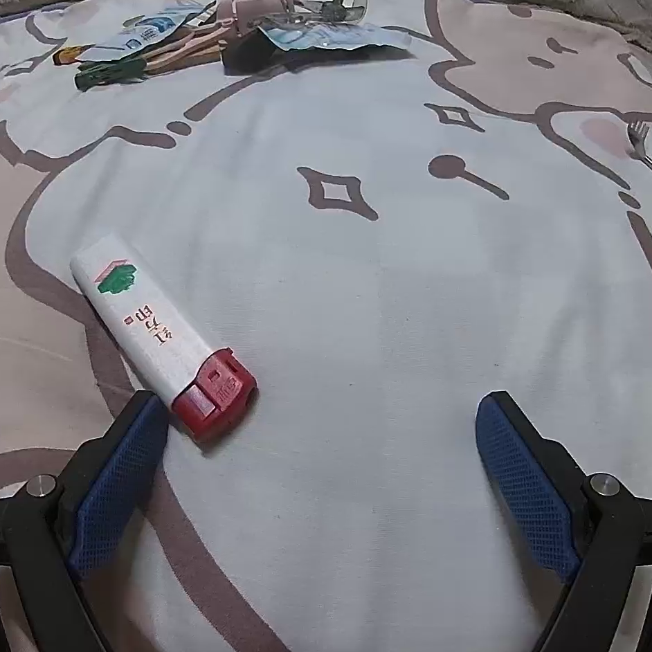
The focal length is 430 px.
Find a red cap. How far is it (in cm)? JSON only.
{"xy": [216, 399], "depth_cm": 10.2}
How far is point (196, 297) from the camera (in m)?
0.13
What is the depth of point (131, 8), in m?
0.33
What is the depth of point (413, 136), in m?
0.20
